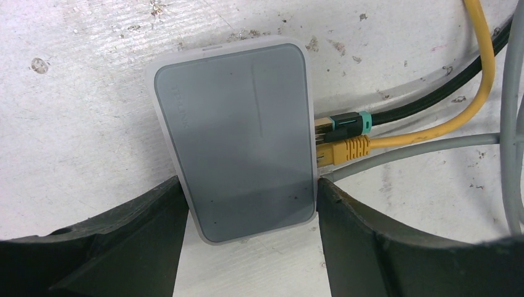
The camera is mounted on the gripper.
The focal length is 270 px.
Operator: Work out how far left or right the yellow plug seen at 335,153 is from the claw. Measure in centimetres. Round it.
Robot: right 5 cm
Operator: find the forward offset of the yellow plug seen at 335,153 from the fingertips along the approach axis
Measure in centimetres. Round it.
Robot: 1 cm
